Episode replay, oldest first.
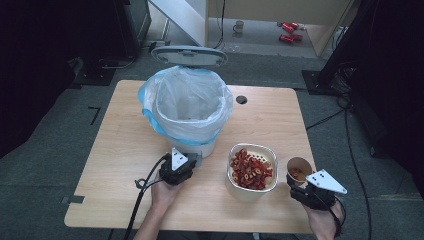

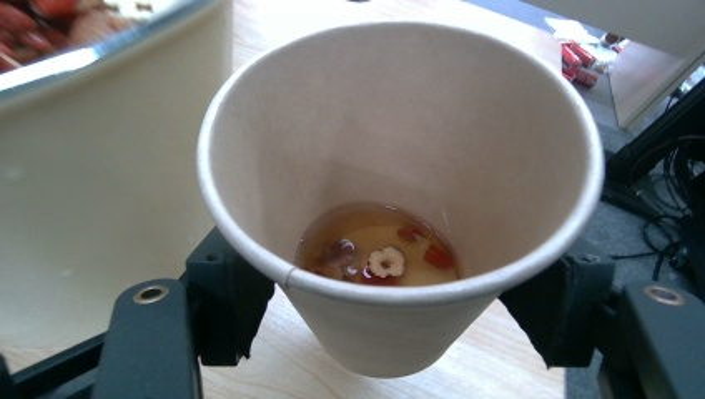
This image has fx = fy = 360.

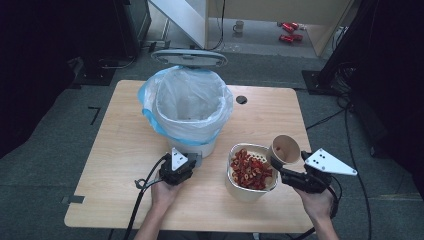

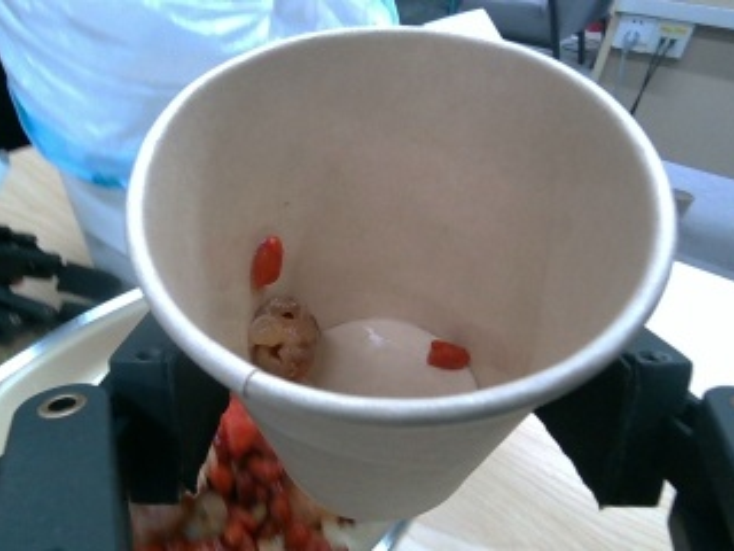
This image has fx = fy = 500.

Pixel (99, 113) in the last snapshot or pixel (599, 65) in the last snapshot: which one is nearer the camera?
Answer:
Pixel (99, 113) in the last snapshot.
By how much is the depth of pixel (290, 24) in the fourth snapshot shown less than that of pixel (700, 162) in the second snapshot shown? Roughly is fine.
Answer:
84 centimeters.
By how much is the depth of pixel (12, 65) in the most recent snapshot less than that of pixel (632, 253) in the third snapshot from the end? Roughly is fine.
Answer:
78 centimeters.
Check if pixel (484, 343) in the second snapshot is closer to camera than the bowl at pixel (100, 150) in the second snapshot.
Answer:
No.
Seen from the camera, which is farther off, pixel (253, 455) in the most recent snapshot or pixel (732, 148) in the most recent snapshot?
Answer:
Pixel (732, 148) in the most recent snapshot.
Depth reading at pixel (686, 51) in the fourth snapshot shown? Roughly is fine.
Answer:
135 centimeters.
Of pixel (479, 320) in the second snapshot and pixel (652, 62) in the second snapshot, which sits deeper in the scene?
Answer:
Pixel (652, 62) in the second snapshot.
